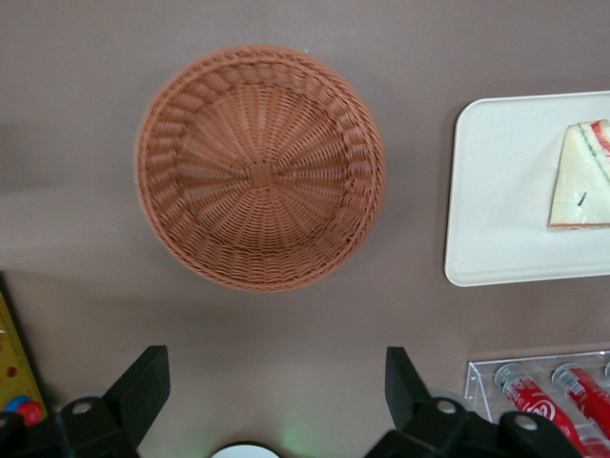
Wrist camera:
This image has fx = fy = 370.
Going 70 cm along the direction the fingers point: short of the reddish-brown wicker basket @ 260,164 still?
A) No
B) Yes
A
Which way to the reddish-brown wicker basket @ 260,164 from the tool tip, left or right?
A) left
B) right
A
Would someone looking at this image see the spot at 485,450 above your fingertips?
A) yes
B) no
B
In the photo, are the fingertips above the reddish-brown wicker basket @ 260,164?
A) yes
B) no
B
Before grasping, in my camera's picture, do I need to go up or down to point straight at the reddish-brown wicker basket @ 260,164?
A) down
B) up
B
